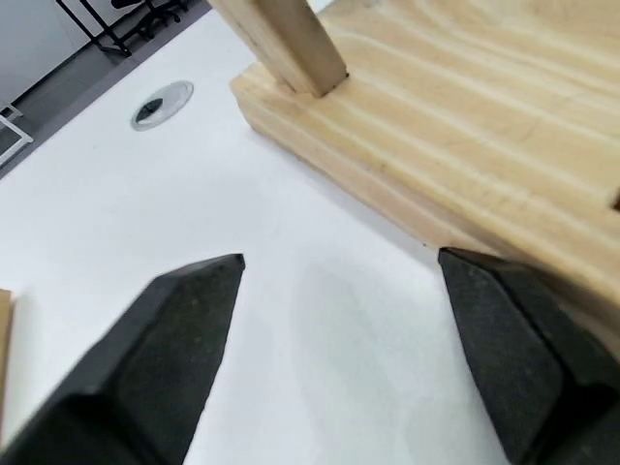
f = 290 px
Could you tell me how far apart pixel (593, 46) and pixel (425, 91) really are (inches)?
2.4
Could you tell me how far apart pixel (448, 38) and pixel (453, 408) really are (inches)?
5.8
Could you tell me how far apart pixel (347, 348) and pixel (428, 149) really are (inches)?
3.0
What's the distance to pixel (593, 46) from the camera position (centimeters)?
10.3
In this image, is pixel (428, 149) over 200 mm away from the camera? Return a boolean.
False
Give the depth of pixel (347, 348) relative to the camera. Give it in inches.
4.2
